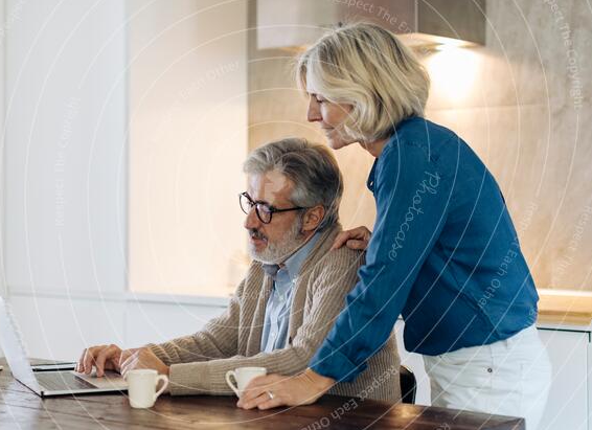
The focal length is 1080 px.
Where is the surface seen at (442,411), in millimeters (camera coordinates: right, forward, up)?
(236, 1734, -315)

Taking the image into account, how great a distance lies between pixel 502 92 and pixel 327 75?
154 centimetres

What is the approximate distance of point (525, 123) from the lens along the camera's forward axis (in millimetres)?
3290

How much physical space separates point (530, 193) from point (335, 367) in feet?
5.45

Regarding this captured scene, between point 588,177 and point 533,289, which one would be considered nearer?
point 533,289

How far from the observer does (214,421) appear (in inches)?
66.5

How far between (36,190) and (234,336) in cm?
160

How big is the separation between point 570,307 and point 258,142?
58.5 inches

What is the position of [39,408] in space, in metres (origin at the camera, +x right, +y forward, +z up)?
(-0.43, 1.80, -0.32)

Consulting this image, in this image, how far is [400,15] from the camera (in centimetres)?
312

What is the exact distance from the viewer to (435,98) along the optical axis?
3476 millimetres

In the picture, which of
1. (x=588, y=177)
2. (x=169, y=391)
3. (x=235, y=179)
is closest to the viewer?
(x=169, y=391)

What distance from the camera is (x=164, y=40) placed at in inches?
138

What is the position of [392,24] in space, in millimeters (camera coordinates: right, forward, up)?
(281, 3143, 553)

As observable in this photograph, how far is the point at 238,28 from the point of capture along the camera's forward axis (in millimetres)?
3764

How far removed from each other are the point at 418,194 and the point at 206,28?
2.00 metres

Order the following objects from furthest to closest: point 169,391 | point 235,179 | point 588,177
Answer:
point 235,179, point 588,177, point 169,391

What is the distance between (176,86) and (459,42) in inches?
36.7

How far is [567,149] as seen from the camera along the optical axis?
3.21 m

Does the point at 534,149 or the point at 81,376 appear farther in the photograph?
the point at 534,149

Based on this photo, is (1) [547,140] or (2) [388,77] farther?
(1) [547,140]

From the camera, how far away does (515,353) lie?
6.49 ft

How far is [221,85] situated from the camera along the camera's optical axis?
374cm
